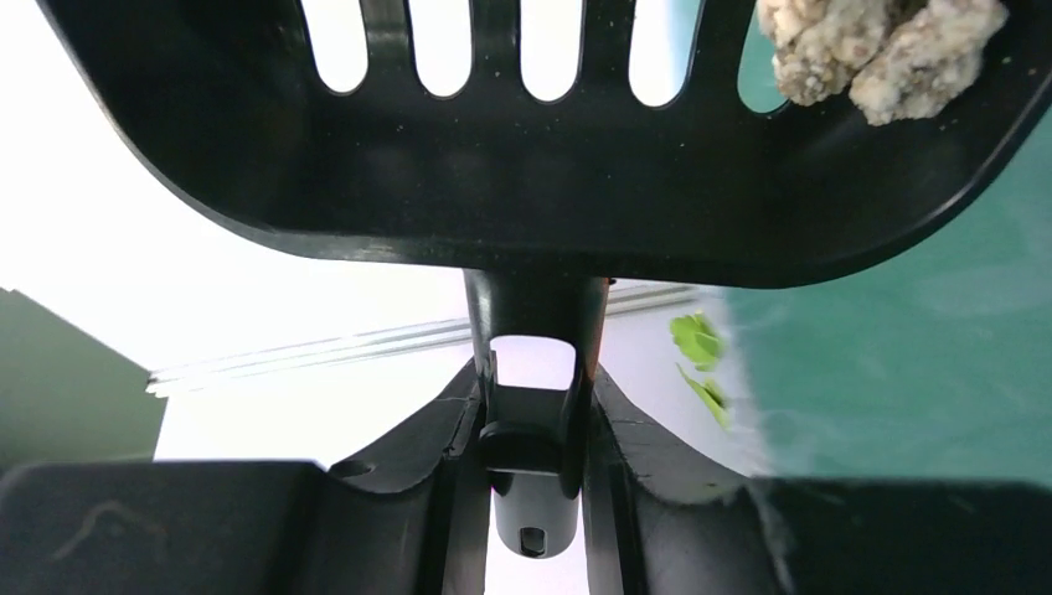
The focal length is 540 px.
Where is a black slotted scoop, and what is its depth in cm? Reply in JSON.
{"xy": [699, 191], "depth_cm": 7.3}
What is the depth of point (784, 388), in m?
0.11
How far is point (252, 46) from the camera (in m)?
0.08
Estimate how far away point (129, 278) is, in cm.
64.4
